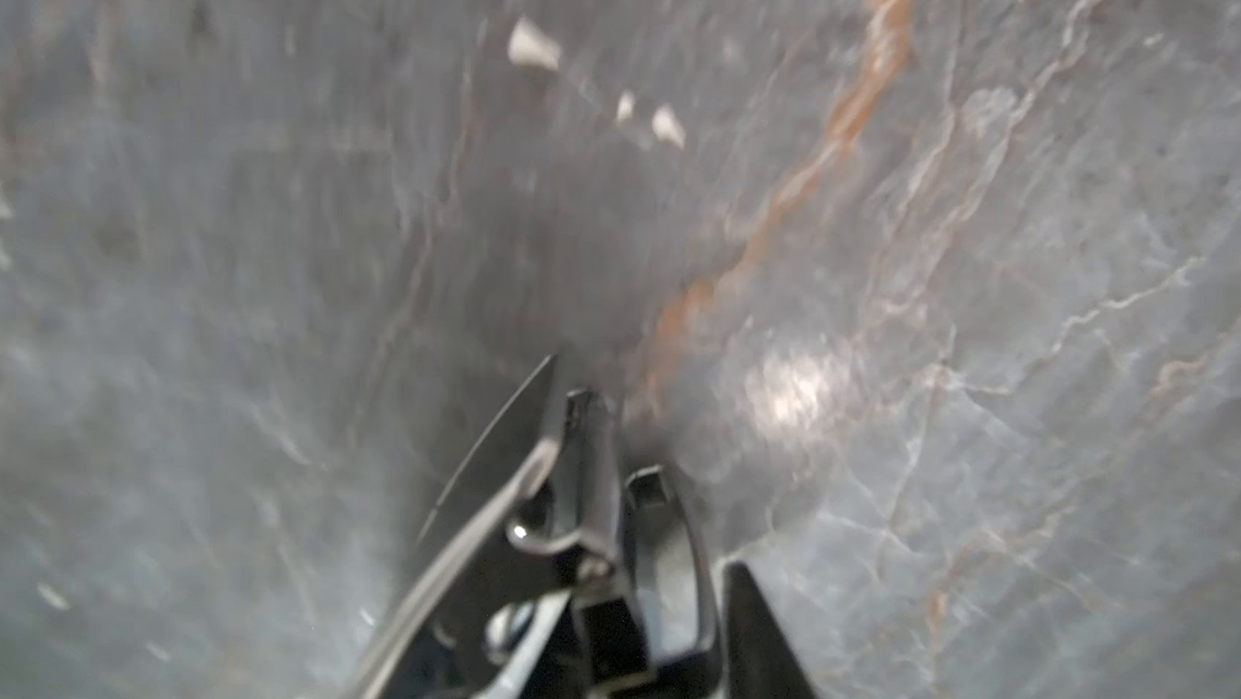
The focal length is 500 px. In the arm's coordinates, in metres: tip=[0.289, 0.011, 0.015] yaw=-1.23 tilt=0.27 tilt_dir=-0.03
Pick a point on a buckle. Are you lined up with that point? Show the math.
Buckle: at (596, 509)
Where the gripper would land: (680, 584)
Gap right in the image ~ -0.014 m
Gap up in the image ~ 0.025 m
Image right, in the arm's axes = (cos(yaw), sin(yaw)) = (cos(-1.23), sin(-1.23)) = (0.334, -0.942)
Image up, in the arm's axes = (-sin(yaw), cos(yaw)) = (0.942, 0.334)
Move = gap right * image right + gap up * image up = -0.014 * (0.334, -0.942) + 0.025 * (0.942, 0.334) = (0.019, 0.022) m
New position = tip + move = (0.289, 0.011) + (0.019, 0.022) = (0.308, 0.033) m
Length of the move = sqrt(0.019**2 + 0.022**2) = 0.029 m
Lined up (within 0.02 m)? 0.029 >= 0.02, so no
